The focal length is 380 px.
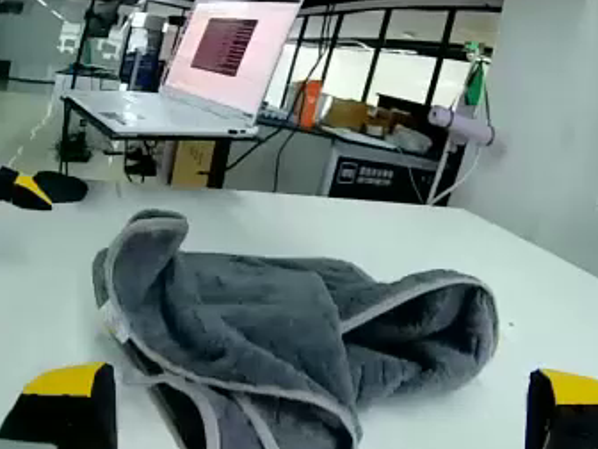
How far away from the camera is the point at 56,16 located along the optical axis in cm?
465.0

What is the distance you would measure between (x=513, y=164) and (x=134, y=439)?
2.74 m

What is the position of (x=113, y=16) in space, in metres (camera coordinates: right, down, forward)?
(-1.702, -1.796, 2.669)

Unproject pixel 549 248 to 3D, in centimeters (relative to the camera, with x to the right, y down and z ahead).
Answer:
(171.8, 20.1, 217.7)

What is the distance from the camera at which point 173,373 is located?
21.9 centimetres

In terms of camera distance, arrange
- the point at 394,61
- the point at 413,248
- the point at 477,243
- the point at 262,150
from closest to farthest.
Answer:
the point at 413,248
the point at 477,243
the point at 262,150
the point at 394,61

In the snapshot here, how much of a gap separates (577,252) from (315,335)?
2.57 meters

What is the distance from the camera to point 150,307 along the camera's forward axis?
26.9 centimetres

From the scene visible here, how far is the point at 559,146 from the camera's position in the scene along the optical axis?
6.771 ft

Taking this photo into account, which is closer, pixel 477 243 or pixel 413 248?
pixel 413 248

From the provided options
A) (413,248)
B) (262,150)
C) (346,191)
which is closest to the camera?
(413,248)

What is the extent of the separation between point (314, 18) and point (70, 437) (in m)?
6.20

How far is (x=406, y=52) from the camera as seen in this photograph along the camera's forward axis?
381.4 cm

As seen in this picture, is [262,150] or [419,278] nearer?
[419,278]

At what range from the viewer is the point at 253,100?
0.60 metres

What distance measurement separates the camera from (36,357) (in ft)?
0.71

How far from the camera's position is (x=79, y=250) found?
369 mm

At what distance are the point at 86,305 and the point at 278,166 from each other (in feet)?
6.03

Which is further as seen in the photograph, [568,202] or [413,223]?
[568,202]

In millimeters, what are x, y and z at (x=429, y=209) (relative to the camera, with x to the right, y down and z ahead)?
(360, -38, 991)

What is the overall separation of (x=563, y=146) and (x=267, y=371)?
2.64m

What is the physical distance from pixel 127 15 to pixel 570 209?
716.4 cm

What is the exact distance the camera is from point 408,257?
604 mm
